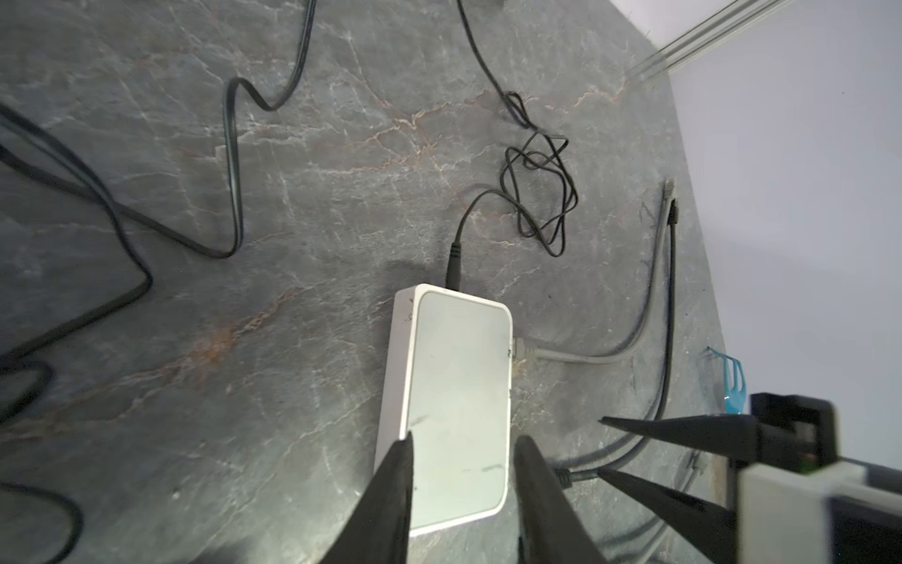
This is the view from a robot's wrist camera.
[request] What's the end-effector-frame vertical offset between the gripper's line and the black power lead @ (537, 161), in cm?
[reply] 4.9 centimetres up
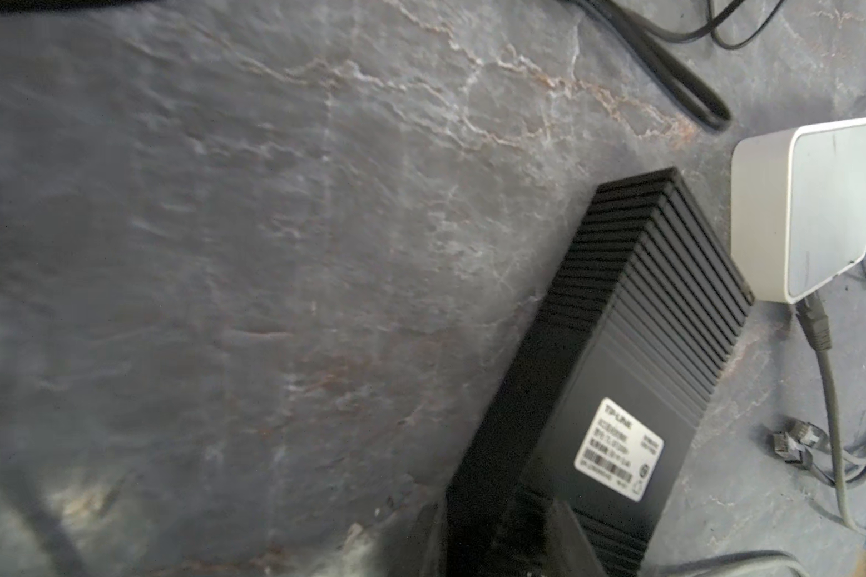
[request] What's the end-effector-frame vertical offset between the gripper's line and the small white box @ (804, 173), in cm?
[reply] 6.6 centimetres up
